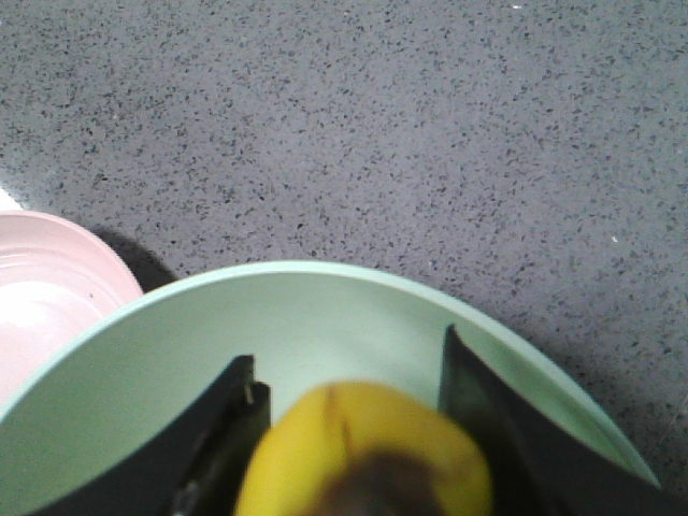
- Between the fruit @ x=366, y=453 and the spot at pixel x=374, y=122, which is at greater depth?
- The spot at pixel x=374, y=122.
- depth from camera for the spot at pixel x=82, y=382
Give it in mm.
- 159 mm.
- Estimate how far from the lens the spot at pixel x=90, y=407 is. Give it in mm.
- 167 mm.
